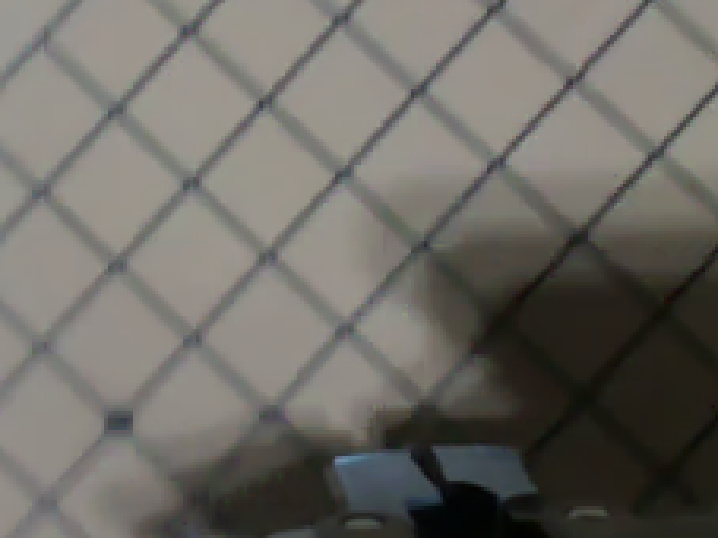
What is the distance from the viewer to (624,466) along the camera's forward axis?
12.30 inches

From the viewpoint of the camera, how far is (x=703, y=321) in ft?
1.027

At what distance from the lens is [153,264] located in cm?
30.6

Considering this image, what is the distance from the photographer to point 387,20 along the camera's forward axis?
308mm

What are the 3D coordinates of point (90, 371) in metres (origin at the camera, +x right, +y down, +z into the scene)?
(-0.058, 0.022, 0.305)

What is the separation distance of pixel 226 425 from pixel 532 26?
107 millimetres

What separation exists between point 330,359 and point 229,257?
3.0cm

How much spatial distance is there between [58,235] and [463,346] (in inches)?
3.53

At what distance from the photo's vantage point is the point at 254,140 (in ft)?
1.007

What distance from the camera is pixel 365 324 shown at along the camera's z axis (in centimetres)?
30.9

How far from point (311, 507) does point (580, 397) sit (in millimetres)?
61

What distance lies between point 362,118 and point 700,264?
77 mm

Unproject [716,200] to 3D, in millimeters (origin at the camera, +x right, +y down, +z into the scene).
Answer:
(74, -15, 313)

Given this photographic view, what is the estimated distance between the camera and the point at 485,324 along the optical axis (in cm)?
31.0

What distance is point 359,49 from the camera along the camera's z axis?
308 millimetres

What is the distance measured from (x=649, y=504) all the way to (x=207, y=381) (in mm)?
95

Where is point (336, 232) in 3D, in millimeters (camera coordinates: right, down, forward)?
(-5, -8, 308)

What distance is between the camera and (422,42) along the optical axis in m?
0.309
